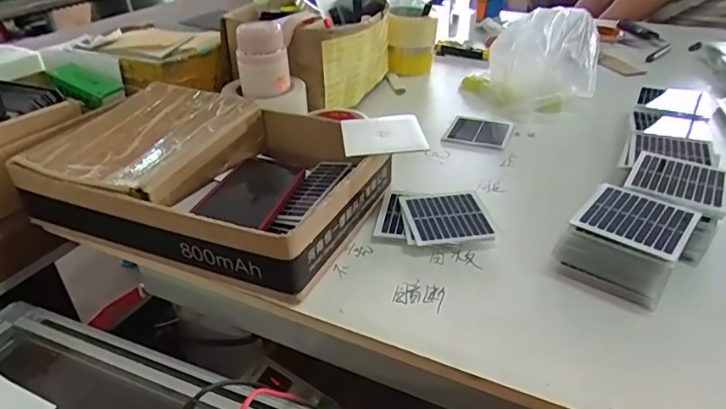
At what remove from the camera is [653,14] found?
121.4 cm

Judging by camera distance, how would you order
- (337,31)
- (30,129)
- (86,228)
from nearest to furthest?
(86,228) < (30,129) < (337,31)

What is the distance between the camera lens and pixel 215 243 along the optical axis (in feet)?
1.502

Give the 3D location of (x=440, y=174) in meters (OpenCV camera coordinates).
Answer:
(0.106, -0.041, 0.698)

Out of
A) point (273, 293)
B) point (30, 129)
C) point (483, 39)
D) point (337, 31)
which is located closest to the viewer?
point (273, 293)

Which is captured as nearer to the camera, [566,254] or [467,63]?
[566,254]

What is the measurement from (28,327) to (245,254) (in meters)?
0.282

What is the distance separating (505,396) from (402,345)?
8.7 centimetres

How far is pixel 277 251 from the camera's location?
43.1 centimetres

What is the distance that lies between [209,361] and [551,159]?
0.545m

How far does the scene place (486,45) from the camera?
1.102 meters

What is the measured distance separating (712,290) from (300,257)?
58.7 cm

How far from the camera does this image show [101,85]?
0.710 metres

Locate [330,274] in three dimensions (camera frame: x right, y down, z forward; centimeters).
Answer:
(-3.2, 6.8, 50.1)

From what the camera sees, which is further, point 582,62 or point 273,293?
point 582,62

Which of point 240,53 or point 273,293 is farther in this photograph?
point 240,53

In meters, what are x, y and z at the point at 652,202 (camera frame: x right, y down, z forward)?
(0.279, -0.002, 0.495)

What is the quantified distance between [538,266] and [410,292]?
0.137 m

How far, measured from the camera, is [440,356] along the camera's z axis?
0.408 metres

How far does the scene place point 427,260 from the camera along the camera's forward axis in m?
0.512

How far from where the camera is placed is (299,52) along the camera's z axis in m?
0.728

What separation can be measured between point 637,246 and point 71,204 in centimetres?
54.1

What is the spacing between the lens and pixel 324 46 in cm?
72.4
